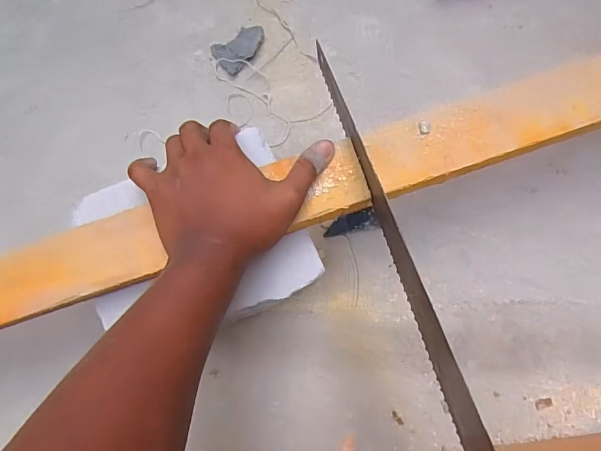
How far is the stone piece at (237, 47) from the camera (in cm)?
50.4
